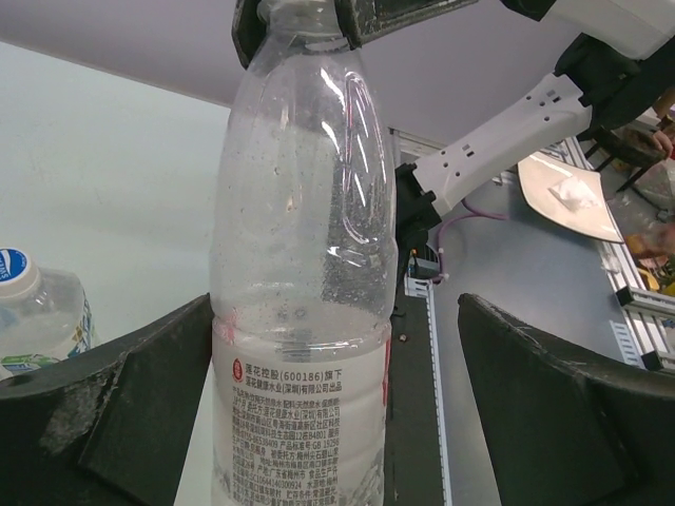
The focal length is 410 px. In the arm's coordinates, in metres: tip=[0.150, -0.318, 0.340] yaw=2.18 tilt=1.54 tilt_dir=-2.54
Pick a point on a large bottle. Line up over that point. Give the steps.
Large bottle: at (303, 252)
Going straight down, the gripper lands at: (335, 305)
Offset right in the image ≈ -0.019 m
Offset up in the image ≈ -0.004 m
Image right, in the arm's axes = (cos(yaw), sin(yaw)) = (cos(2.18), sin(2.18)) = (-0.572, 0.820)
Image up, in the arm's axes = (-sin(yaw), cos(yaw)) = (-0.820, -0.572)
Move = offset right * image right + offset up * image up = -0.019 * (-0.572, 0.820) + (-0.004) * (-0.820, -0.572) = (0.014, -0.013) m
New position = tip + move = (0.150, -0.318) + (0.014, -0.013) = (0.164, -0.331) m
Length of the move = sqrt(0.014^2 + (-0.013)^2) = 0.019 m
Lined up before the move (within 0.02 m)? 0.019 < 0.02, so yes
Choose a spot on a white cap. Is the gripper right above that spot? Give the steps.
White cap: at (19, 273)
Going straight down, the gripper lands at: (335, 305)
Offset right in the image ≈ -0.167 m
Offset up in the image ≈ 0.068 m
Image right, in the arm's axes = (cos(yaw), sin(yaw)) = (cos(2.18), sin(2.18)) = (-0.572, 0.820)
Image up, in the arm's axes = (-sin(yaw), cos(yaw)) = (-0.820, -0.572)
Move = offset right * image right + offset up * image up = -0.167 * (-0.572, 0.820) + 0.068 * (-0.820, -0.572) = (0.040, -0.176) m
New position = tip + move = (0.150, -0.318) + (0.040, -0.176) = (0.190, -0.494) m
Length of the move = sqrt(0.040^2 + (-0.176)^2) = 0.180 m
Lined up (within 0.02 m)? 0.180 >= 0.02, so no
